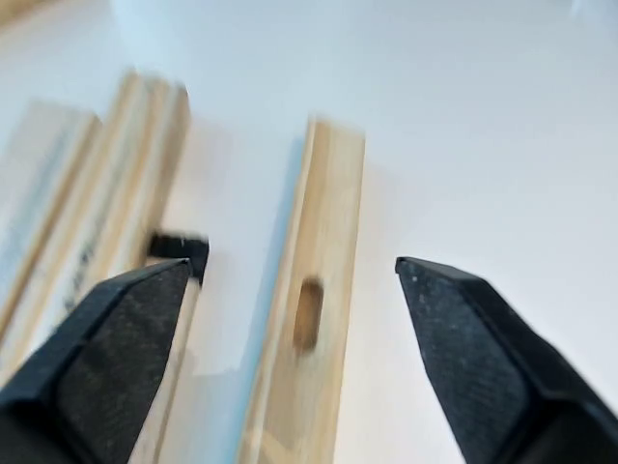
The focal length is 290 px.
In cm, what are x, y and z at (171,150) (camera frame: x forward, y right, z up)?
(16.2, -7.1, 5.4)

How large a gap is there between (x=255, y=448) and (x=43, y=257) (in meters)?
0.117

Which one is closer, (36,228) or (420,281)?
(420,281)

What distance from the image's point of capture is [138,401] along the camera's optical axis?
70 mm

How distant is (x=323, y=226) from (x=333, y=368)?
6.4cm

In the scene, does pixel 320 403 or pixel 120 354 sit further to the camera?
pixel 320 403

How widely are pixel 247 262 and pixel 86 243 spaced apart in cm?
7.1

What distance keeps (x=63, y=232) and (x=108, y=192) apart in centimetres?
2.6

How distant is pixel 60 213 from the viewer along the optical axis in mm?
134

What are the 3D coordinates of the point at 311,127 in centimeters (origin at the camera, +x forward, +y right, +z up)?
(17.3, 0.6, 7.2)

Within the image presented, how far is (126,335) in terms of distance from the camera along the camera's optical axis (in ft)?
0.217

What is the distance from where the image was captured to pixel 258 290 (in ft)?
0.481

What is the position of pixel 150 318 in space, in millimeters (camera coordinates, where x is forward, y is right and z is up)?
(76, -39, -18)

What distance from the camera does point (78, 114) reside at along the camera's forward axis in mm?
155

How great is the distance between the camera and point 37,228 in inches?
5.09

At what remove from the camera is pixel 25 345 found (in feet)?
0.366

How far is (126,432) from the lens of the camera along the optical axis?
65 millimetres

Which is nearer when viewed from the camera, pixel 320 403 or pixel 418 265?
pixel 418 265

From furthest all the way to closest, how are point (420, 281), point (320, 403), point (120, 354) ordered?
point (320, 403)
point (420, 281)
point (120, 354)

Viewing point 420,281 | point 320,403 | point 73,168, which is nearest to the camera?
point 420,281

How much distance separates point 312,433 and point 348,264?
0.069 m

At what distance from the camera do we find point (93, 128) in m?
0.155

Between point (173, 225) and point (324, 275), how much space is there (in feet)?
0.266
